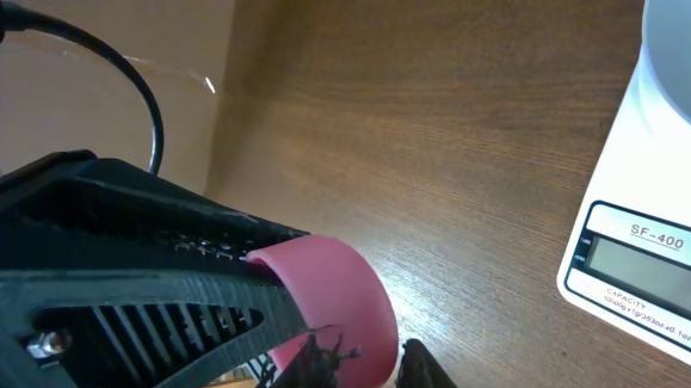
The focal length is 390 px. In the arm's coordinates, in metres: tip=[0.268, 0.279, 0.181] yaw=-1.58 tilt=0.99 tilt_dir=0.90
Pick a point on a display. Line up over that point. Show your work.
Display: at (653, 269)
Spot straight below the gripper: (383, 353)
Gap right in the picture ~ 0.017 m
Gap up in the picture ~ 0.020 m
Picture right, in the arm's axes = (cos(yaw), sin(yaw)) = (cos(-1.58), sin(-1.58)) = (-0.009, -1.000)
Picture up, in the arm's axes = (-sin(yaw), cos(yaw)) = (1.000, -0.009)
Move = gap right * picture right + gap up * picture up = 0.017 * (-0.009, -1.000) + 0.020 * (1.000, -0.009) = (0.020, -0.017) m
Target = tip + move = (0.268, 0.279) + (0.020, -0.017) = (0.288, 0.262) m
Length of the move = sqrt(0.020**2 + (-0.017)**2) = 0.026 m
Lined up already (within 0.02 m)? 0.026 >= 0.02, so no
